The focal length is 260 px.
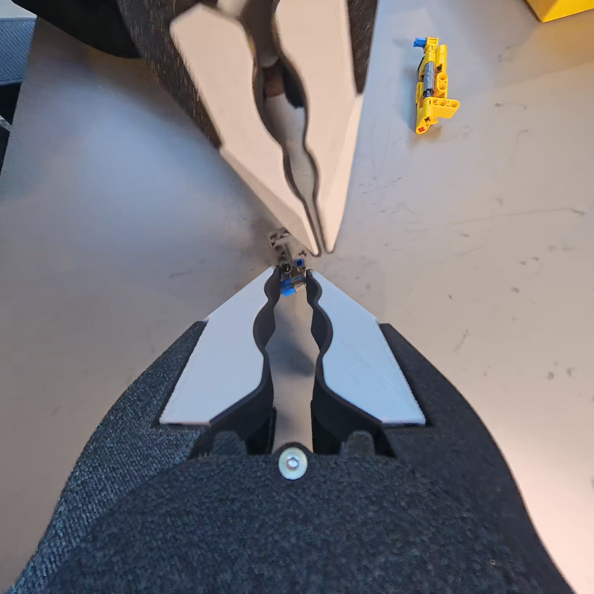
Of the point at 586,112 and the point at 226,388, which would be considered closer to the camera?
the point at 226,388

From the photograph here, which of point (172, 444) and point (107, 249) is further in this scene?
point (107, 249)

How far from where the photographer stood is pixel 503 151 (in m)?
0.189

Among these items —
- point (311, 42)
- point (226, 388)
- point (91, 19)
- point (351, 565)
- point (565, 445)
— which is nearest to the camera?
point (351, 565)

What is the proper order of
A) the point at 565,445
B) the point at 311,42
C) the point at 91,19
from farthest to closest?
1. the point at 91,19
2. the point at 565,445
3. the point at 311,42

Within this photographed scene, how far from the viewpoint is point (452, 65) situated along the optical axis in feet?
0.668

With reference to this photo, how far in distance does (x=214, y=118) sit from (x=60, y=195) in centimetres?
15.1

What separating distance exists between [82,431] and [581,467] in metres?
0.285

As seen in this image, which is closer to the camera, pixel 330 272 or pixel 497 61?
pixel 330 272

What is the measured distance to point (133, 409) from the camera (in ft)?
0.214

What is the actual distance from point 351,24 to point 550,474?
23.9 cm

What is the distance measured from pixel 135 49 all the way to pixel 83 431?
0.270 metres

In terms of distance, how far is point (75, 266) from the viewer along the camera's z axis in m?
0.168

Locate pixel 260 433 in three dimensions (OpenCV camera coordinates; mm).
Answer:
(-21, 79, 149)

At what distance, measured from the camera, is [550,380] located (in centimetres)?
15.7

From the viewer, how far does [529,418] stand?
0.499 ft

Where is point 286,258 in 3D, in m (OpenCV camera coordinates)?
(-0.006, -0.024, 0.158)

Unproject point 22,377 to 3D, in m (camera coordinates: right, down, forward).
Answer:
(-0.165, 0.048, 0.154)

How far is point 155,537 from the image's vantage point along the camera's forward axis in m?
0.042

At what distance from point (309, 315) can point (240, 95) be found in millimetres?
114

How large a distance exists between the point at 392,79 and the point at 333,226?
0.540 feet

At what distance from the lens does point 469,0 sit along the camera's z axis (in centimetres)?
21.7

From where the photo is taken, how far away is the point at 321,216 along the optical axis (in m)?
0.121
